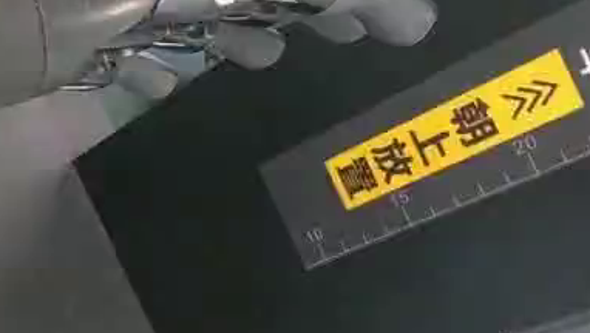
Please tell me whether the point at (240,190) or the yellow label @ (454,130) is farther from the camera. point at (240,190)
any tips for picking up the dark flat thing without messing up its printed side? hold it by its edges and try not to rub or scrape the printing.
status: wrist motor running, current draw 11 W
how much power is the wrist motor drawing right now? 11 W
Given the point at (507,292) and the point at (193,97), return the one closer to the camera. point at (507,292)
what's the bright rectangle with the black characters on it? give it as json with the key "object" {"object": "yellow label"}
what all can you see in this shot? part of a metallic gripper, a dark flat panel with a printed label and a numbered scale, and a grey surface.
